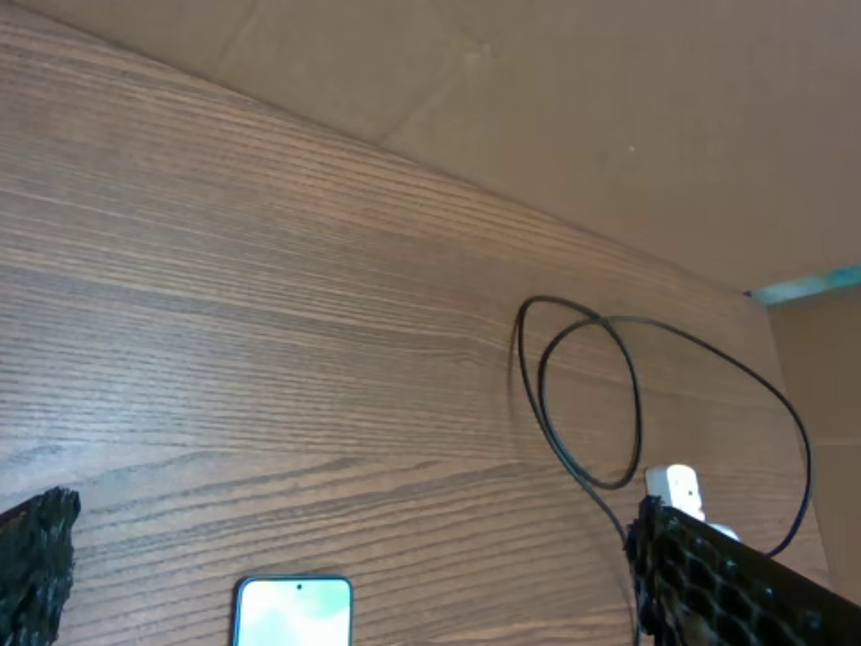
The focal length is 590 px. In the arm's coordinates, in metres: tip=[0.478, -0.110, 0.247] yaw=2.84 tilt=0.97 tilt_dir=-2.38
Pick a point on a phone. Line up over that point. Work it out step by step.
Phone: pixel (293, 609)
Going straight down, the gripper lands at: (68, 530)
Error right in the image ≈ 0.125 m
Error up in the image ≈ -0.041 m
Image right, in the arm's axes = (cos(yaw), sin(yaw)) = (cos(2.84), sin(2.84)) = (-0.955, 0.297)
Image up, in the arm's axes = (-sin(yaw), cos(yaw)) = (-0.297, -0.955)
Move = error right × image right + error up × image up = 0.125 × (-0.955, 0.297) + (-0.041) × (-0.297, -0.955) = (-0.107, 0.076) m
Target = tip + move = (0.478, -0.110) + (-0.107, 0.076) = (0.371, -0.034) m
Distance to move = √((-0.107)² + 0.076²) = 0.131 m
Lined up before moving (within 0.02 m)? 0.131 ≥ 0.02, so no
